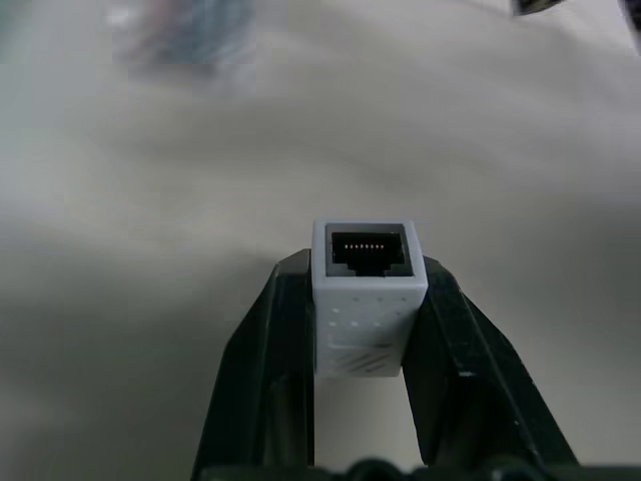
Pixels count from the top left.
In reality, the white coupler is 2 cm wide.
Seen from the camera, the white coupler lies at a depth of 7 cm.
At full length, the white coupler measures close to 3 cm.
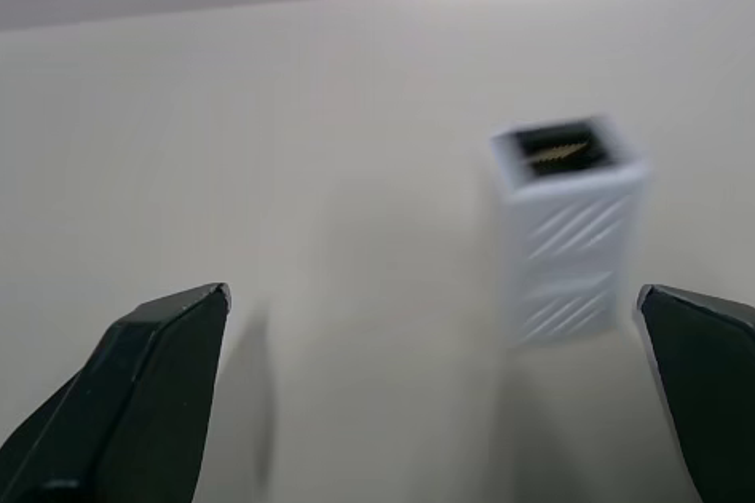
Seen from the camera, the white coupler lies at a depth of 10 cm.
